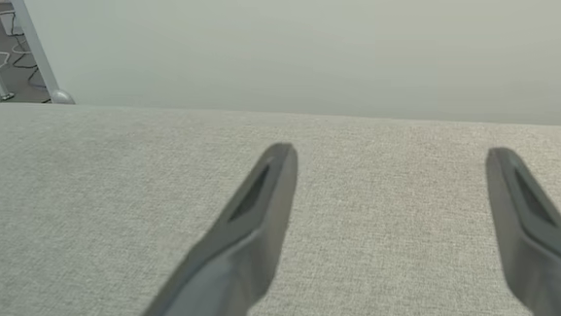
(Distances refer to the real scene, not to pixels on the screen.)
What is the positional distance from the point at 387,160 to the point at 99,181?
0.238 m

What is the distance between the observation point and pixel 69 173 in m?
0.444

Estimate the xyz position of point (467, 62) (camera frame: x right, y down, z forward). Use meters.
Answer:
(0.252, -0.129, 0.607)

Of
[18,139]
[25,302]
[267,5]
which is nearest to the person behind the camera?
[25,302]

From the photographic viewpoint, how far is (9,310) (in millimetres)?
325

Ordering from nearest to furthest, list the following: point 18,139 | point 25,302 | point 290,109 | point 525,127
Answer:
1. point 25,302
2. point 525,127
3. point 18,139
4. point 290,109

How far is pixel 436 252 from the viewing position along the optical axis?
0.303 meters

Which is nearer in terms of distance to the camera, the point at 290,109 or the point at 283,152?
the point at 283,152

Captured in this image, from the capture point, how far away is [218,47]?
0.746 m

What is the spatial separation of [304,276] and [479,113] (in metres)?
0.449

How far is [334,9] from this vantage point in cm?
63.7

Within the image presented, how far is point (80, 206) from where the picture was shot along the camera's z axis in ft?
1.318

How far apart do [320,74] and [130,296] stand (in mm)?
462

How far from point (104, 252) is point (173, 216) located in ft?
0.161

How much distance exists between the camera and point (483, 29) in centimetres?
57.3

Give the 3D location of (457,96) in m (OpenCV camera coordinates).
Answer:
(0.250, -0.085, 0.640)

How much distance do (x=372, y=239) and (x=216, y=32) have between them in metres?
0.502

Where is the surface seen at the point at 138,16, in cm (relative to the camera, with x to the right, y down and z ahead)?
(-21.5, -21.9, 76.6)

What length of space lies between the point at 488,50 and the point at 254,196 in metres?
0.581

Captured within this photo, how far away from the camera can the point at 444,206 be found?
0.337 metres

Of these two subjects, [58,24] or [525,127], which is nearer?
[525,127]

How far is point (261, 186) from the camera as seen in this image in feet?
0.330

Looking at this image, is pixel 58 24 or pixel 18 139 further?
pixel 58 24
